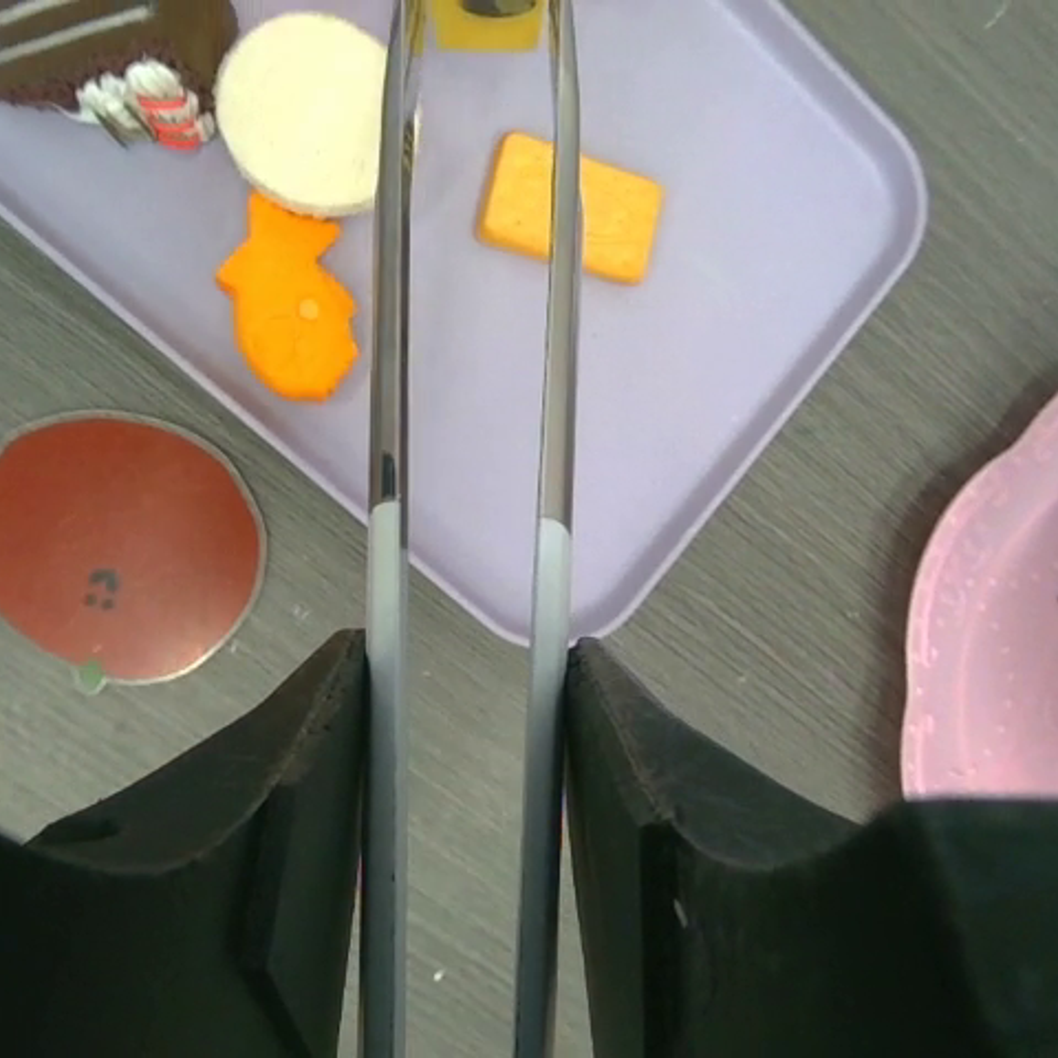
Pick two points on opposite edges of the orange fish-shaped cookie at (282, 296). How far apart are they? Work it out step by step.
True span ~ 3.3 cm
Opposite edges: (233, 306), (343, 284)
Apparent span = sqrt((343 - 233)**2 + (306 - 284)**2) = 112 px
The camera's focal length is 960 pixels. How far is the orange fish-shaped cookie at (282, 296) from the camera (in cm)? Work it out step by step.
Depth = focal length * true span / apparent span = 960 * 3.3 / 112 = 28.3 cm
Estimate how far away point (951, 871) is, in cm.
3.5
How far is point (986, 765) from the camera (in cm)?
34.5
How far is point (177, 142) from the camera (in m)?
0.275
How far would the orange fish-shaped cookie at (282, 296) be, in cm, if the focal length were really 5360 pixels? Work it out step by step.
Depth = focal length * true span / apparent span = 5360 * 3.3 / 112 = 157.9 cm
